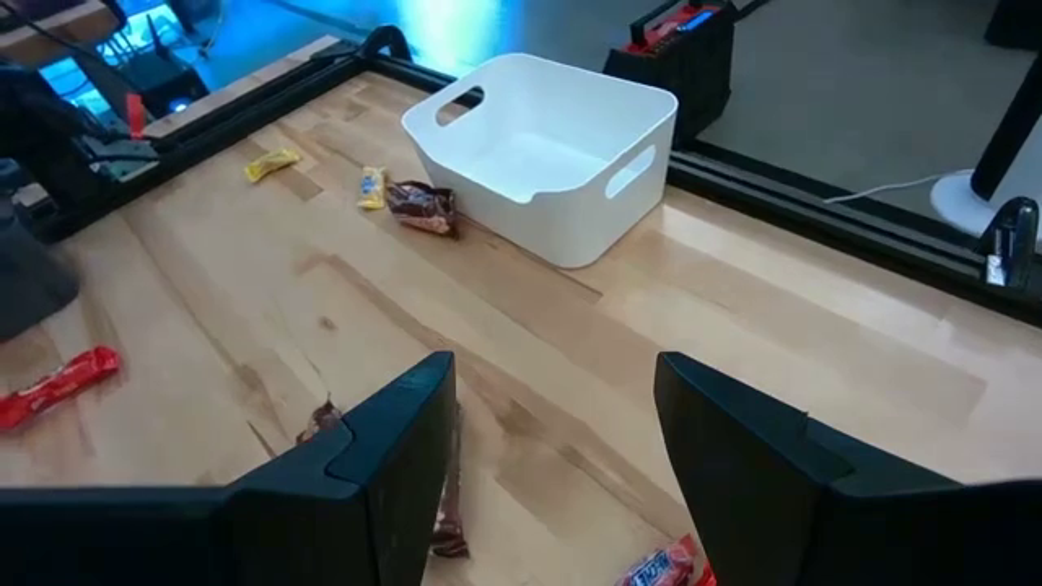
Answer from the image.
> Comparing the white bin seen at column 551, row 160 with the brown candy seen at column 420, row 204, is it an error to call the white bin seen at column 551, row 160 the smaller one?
yes
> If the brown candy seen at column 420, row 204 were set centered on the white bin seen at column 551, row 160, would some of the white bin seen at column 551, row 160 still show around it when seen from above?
yes
